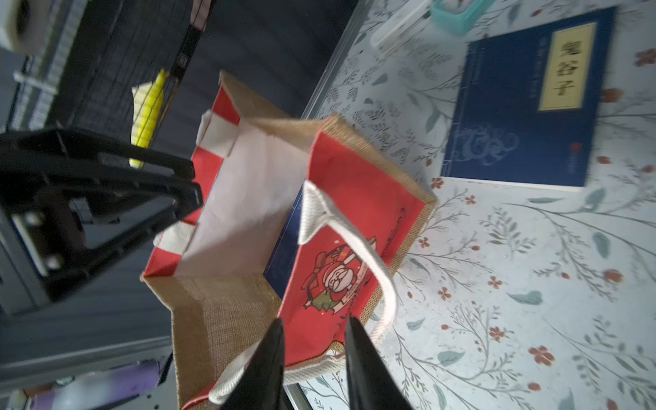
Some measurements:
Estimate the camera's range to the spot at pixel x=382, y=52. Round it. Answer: around 0.43 m
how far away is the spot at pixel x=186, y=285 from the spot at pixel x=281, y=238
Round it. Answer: around 0.14 m
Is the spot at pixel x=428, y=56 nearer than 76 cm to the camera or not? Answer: yes
